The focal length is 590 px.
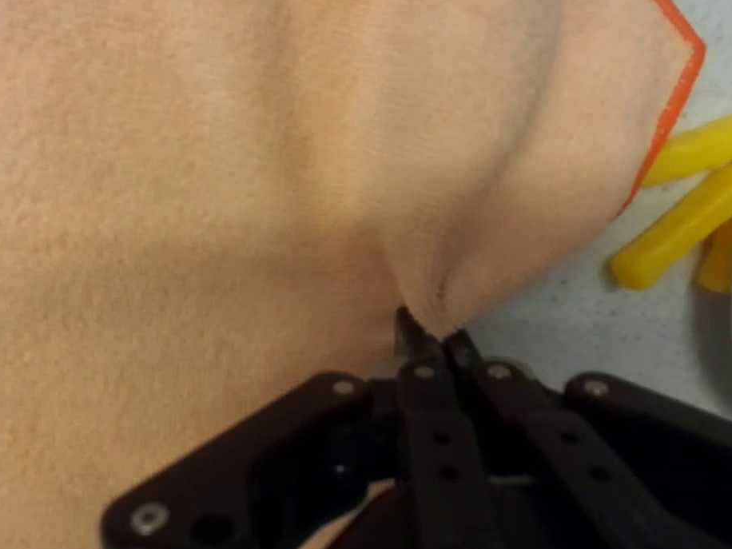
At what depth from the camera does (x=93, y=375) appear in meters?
0.150

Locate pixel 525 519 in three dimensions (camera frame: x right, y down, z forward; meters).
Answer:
(0.024, 0.037, 0.090)

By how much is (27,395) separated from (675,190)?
21.1 cm

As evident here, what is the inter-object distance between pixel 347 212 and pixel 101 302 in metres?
0.069

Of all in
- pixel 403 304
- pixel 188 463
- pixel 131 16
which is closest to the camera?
pixel 188 463

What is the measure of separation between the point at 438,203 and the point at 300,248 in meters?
0.039

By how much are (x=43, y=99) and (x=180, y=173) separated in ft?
0.119

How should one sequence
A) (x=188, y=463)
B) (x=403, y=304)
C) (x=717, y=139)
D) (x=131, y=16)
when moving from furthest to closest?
(x=717, y=139) > (x=403, y=304) > (x=131, y=16) > (x=188, y=463)

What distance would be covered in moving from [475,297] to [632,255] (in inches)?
2.86

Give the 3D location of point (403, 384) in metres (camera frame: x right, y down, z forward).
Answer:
(0.008, 0.023, 0.125)

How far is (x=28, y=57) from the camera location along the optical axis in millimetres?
133

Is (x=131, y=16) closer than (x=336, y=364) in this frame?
Yes

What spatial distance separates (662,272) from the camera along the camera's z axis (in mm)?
211

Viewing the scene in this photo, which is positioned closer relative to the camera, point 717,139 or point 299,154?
point 299,154

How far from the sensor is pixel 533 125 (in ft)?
0.529

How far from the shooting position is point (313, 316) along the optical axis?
0.543 feet

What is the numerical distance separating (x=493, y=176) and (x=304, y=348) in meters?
0.070

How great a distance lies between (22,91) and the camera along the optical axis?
134mm

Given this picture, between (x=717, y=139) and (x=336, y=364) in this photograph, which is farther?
(x=717, y=139)

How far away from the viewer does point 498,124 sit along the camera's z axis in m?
0.156

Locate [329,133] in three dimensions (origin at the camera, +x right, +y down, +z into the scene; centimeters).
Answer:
(-1.0, -3.7, 15.4)

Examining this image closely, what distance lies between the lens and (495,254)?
0.539ft

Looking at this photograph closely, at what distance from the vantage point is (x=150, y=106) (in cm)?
14.4
